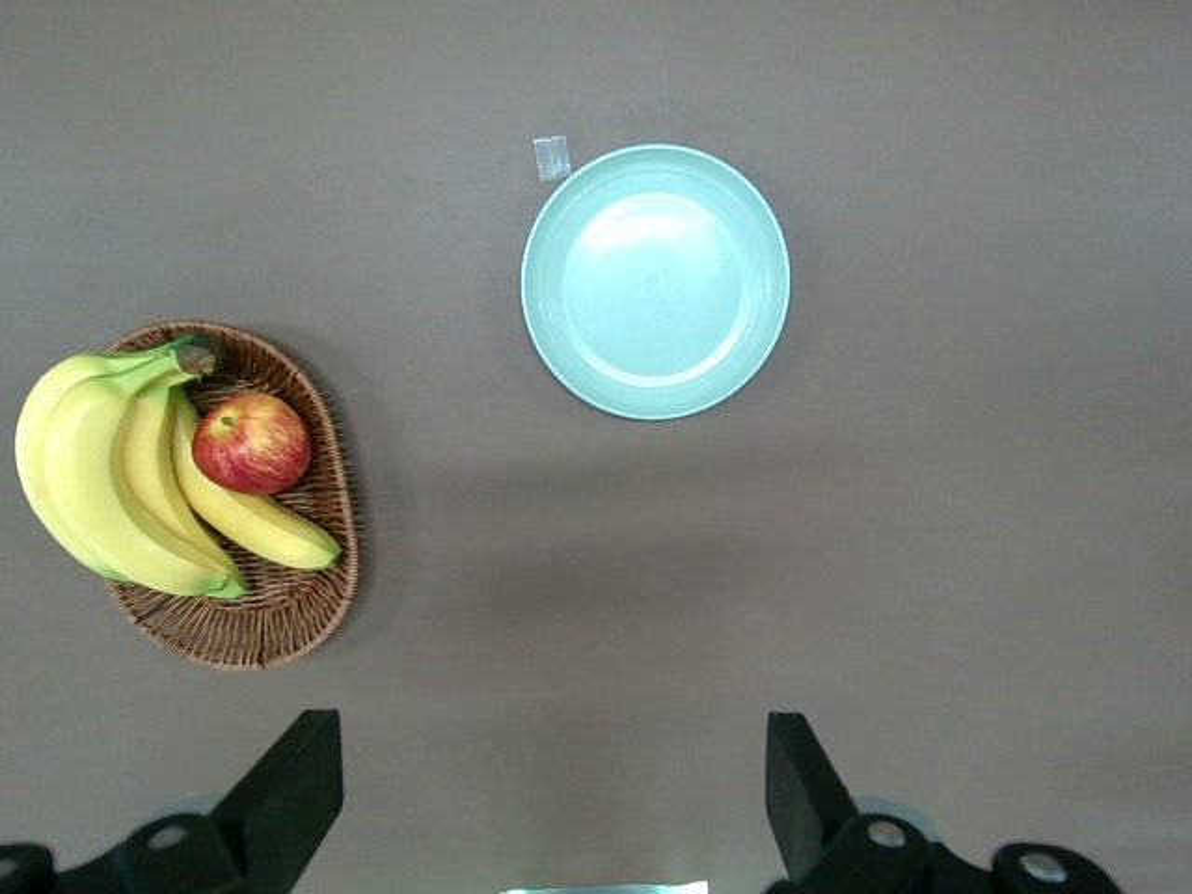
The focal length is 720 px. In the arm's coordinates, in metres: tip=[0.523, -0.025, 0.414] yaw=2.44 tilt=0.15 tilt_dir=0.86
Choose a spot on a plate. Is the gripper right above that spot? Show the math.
Plate: at (656, 265)
Spot straight below the gripper: (588, 409)
Error right in the image ≈ 0.055 m
Error up in the image ≈ 0.109 m
Image right, in the arm's axes = (cos(yaw), sin(yaw)) = (cos(2.44), sin(2.44)) = (-0.764, 0.645)
Image up, in the arm's axes = (-sin(yaw), cos(yaw)) = (-0.645, -0.764)
Move = error right * image right + error up * image up = 0.055 * (-0.764, 0.645) + 0.109 * (-0.645, -0.764) = (-0.112, -0.048) m
New position = tip + move = (0.523, -0.025) + (-0.112, -0.048) = (0.411, -0.073) m
Distance to move = sqrt((-0.112)^2 + (-0.048)^2) = 0.122 m
Lined up (within 0.02 m)? 0.122 >= 0.02, so no
